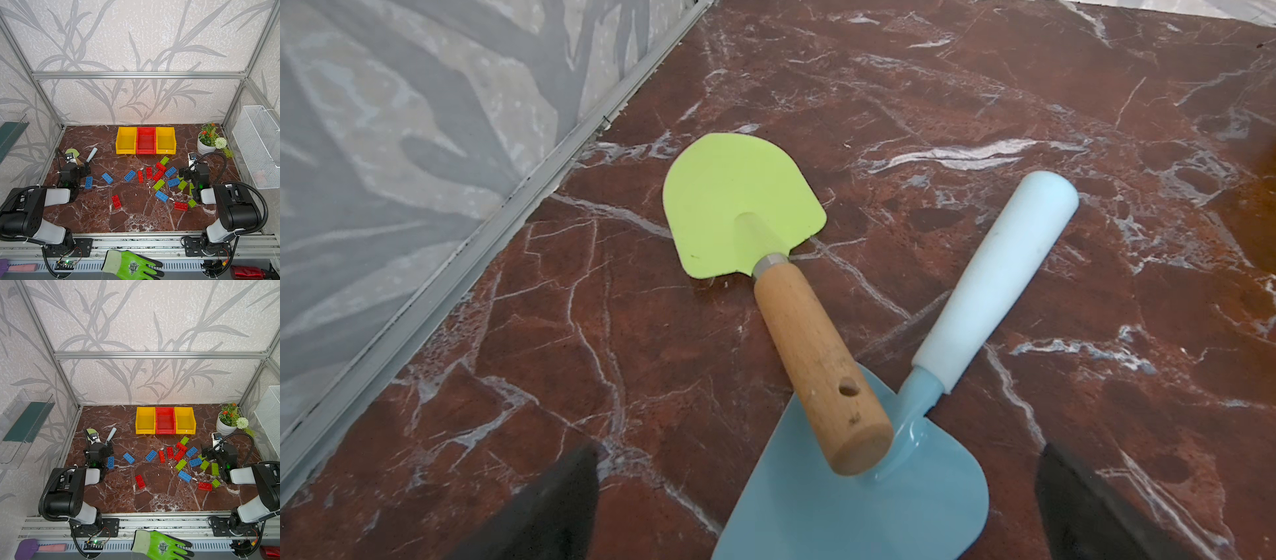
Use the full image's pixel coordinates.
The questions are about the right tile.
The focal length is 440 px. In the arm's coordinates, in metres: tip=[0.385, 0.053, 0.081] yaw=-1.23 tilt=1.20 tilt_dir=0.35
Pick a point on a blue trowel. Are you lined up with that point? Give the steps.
Blue trowel: pixel (851, 516)
Spot straight below the gripper: (822, 518)
Gap right in the image: about 0.010 m
Gap up in the image: about 0.001 m
Image right, in the arm's axes = (cos(yaw), sin(yaw)) = (cos(-1.23), sin(-1.23)) = (0.334, -0.942)
Image up, in the arm's axes = (-sin(yaw), cos(yaw)) = (0.942, 0.334)
Move = gap right * image right + gap up * image up = 0.010 * (0.334, -0.942) + 0.001 * (0.942, 0.334) = (0.004, -0.009) m
Goal = tip + move = (0.385, 0.053) + (0.004, -0.009) = (0.389, 0.044) m
Distance to move = sqrt(0.004^2 + (-0.009)^2) = 0.010 m
Lined up (within 0.02 m)? 0.010 < 0.02, so yes
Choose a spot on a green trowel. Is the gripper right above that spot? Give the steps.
Green trowel: pixel (744, 205)
Spot straight below the gripper: (822, 518)
Gap right in the image: about -0.037 m
Gap up in the image: about 0.129 m
Image right, in the arm's axes = (cos(yaw), sin(yaw)) = (cos(-1.23), sin(-1.23)) = (0.334, -0.942)
Image up, in the arm's axes = (-sin(yaw), cos(yaw)) = (0.942, 0.334)
Move = gap right * image right + gap up * image up = -0.037 * (0.334, -0.942) + 0.129 * (0.942, 0.334) = (0.109, 0.078) m
Goal = tip + move = (0.385, 0.053) + (0.109, 0.078) = (0.494, 0.131) m
Distance to move = sqrt(0.109^2 + 0.078^2) = 0.134 m
Lined up (within 0.02 m)? 0.134 >= 0.02, so no
